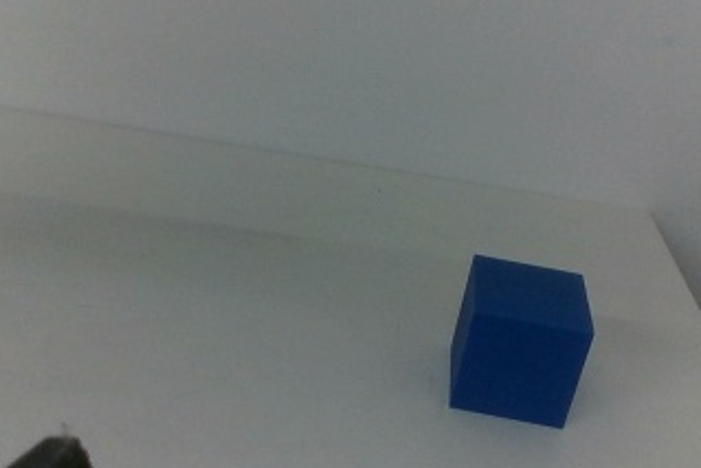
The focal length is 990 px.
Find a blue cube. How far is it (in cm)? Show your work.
Position in the image: (519, 341)
Endpoints: (507, 419), (538, 266)
Size in the image = sqrt((538 - 507)^2 + (419 - 266)^2) = 156 px
Physical size ≈ 6.7 cm
Distance from the camera = focal length * physical size / size in the image = 990 * 6.7 / 156 = 42.5 cm
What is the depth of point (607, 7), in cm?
59.8
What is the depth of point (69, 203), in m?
0.532
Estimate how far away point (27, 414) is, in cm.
38.4
